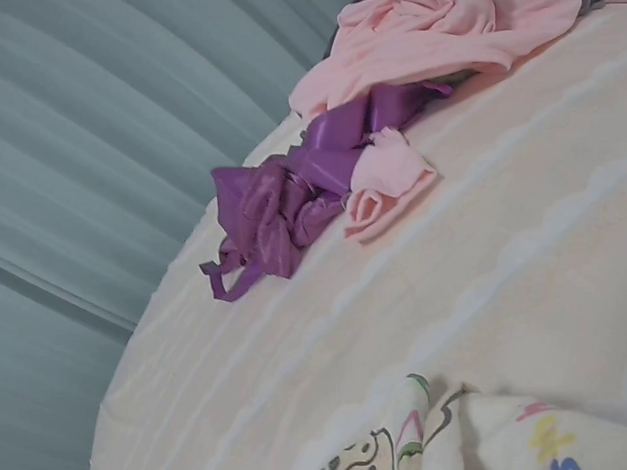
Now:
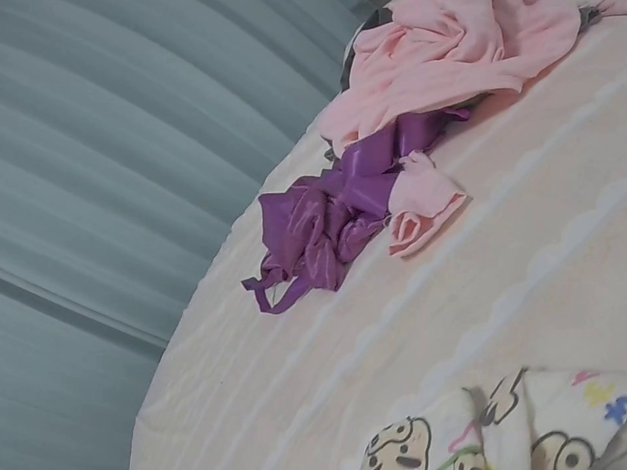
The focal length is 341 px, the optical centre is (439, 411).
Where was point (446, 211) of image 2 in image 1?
[413, 190]
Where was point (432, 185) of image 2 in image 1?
[399, 161]
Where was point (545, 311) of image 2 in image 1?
[517, 309]
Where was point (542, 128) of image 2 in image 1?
[529, 104]
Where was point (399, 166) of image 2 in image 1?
[368, 142]
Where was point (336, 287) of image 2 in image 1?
[290, 273]
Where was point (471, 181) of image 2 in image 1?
[444, 158]
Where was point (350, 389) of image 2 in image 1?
[290, 391]
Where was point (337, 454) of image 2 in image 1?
[271, 466]
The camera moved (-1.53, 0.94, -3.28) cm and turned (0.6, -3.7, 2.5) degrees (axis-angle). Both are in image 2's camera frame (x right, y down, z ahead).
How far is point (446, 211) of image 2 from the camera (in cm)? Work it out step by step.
Same point in image 1: (413, 190)
Lens distortion: too large to triangulate
Estimated depth: about 22.4 cm
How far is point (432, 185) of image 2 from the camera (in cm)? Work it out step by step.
Same point in image 1: (399, 161)
Lens distortion: too large to triangulate
Estimated depth: about 22.7 cm
